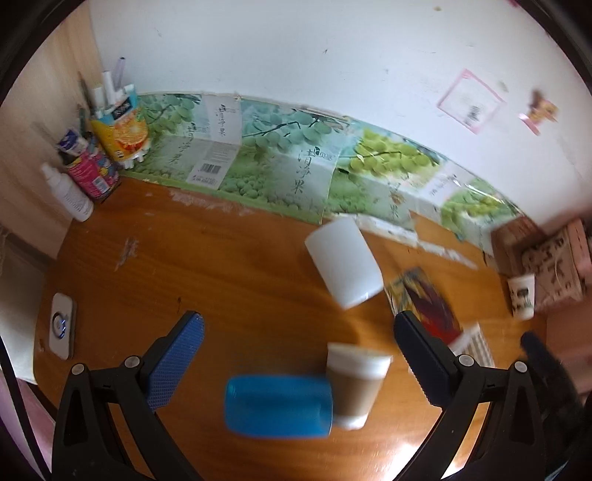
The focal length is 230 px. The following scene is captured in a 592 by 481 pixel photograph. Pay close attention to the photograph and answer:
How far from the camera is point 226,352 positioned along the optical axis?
0.232m

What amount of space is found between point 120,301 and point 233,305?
163 mm

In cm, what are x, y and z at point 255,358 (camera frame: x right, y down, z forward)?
(-4.7, 12.6, 23.5)

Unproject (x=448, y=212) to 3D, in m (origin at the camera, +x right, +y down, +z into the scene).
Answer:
(0.282, -0.066, 0.353)

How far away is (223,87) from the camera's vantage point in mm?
243

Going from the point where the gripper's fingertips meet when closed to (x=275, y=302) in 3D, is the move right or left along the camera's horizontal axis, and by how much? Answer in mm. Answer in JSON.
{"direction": "left", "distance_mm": 25}

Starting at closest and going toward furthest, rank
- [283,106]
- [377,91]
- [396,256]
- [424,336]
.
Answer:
[424,336]
[377,91]
[283,106]
[396,256]

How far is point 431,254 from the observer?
1.042ft

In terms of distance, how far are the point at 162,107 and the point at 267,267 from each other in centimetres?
31.9

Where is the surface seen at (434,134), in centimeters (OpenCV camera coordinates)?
(18.3, -15.1, 23.5)

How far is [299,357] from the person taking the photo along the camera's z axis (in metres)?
0.241

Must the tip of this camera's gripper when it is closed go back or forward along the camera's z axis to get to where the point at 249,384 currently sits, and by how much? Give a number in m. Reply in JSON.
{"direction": "forward", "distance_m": 0.054}

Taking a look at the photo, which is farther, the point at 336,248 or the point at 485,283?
the point at 485,283

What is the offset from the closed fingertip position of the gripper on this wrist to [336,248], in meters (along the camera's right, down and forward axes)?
(0.042, -0.034, 0.111)

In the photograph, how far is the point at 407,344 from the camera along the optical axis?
8.8cm

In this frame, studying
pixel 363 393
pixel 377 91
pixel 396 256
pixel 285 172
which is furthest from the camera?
pixel 285 172

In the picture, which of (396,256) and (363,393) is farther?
(396,256)

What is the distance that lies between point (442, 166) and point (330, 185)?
0.180 meters

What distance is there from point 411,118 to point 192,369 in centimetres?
40.5

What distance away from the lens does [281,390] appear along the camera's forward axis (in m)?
0.182

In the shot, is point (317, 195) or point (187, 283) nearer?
point (187, 283)

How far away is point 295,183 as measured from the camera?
32.7 centimetres

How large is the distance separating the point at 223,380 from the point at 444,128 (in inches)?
16.25

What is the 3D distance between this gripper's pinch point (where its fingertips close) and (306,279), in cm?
14.7

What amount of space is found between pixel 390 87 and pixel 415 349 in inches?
10.40

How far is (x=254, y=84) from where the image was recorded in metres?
0.236

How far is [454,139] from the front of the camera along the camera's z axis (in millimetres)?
227
